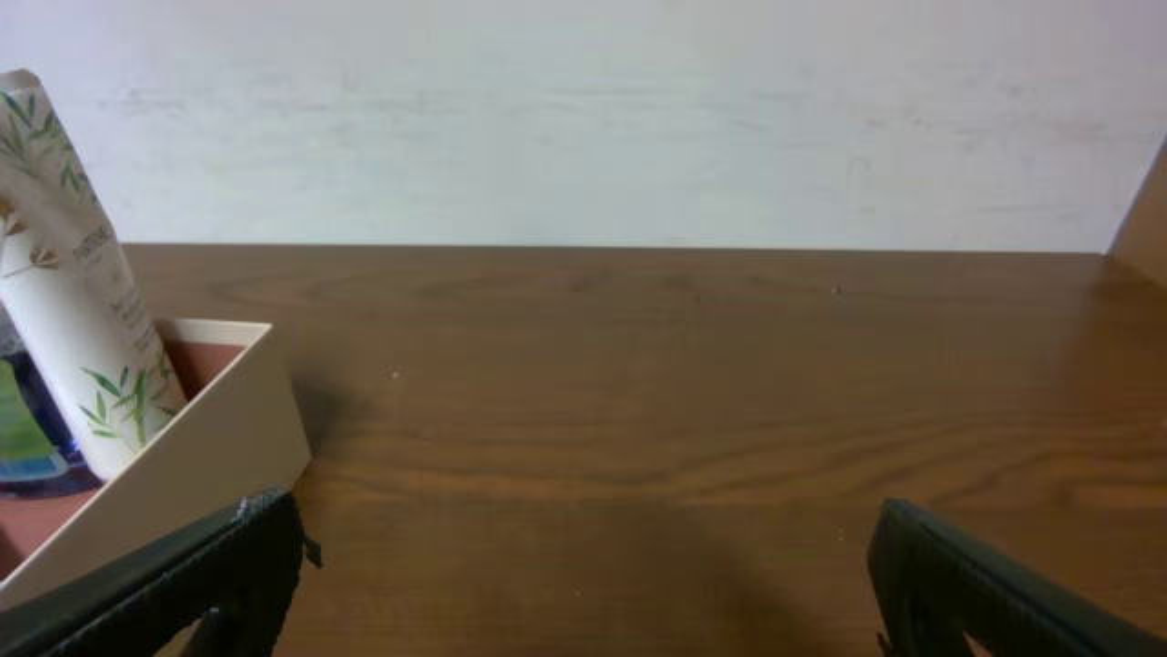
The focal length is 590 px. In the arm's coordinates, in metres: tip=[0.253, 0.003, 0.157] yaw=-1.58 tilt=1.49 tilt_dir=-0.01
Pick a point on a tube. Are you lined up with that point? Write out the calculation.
Tube: pixel (77, 274)
Where the gripper would land if lowered vertically: below the image
Error right in the image ≈ -0.216 m
Error up in the image ≈ 0.163 m
Image right, in the arm's axes = (cos(yaw), sin(yaw)) = (cos(-1.58), sin(-1.58)) = (-0.009, -1.000)
Image up, in the arm's axes = (-sin(yaw), cos(yaw)) = (1.000, -0.009)
Move = error right · image right + error up · image up = -0.216 · (-0.009, -1.000) + 0.163 · (1.000, -0.009) = (0.165, 0.215) m
Goal = tip + move = (0.253, 0.003) + (0.165, 0.215) = (0.418, 0.218) m
Length of the move = √(0.165² + 0.215²) = 0.271 m
Lined up (within 0.02 m)? 0.271 ≥ 0.02, so no
